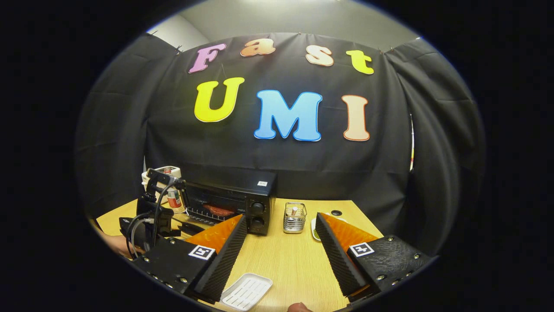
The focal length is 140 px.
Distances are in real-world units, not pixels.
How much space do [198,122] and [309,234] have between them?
2.797ft

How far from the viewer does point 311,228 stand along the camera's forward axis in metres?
0.44

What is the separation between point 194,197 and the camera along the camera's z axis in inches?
15.49

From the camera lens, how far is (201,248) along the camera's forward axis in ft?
0.20

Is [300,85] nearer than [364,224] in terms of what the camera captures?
No

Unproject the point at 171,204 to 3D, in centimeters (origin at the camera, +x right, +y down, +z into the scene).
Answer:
(-43.0, 20.8, 40.8)

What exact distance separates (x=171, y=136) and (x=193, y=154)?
0.26m

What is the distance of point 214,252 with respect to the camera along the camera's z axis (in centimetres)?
6.2

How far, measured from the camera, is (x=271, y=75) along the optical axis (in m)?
0.64

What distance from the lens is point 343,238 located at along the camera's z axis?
0.08m

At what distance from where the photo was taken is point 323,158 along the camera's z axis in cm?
67.4

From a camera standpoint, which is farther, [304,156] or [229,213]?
[304,156]

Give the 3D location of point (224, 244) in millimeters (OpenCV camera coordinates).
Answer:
(-40, 73, 80)

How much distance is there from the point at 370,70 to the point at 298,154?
82.5 centimetres

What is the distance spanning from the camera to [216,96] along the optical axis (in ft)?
2.21

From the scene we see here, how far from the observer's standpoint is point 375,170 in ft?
2.11

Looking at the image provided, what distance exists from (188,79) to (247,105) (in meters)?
0.56

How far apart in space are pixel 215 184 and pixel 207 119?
503mm

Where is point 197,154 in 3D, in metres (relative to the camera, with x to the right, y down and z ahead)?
(-0.487, -0.032, 0.734)

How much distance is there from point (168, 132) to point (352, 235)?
1.08m
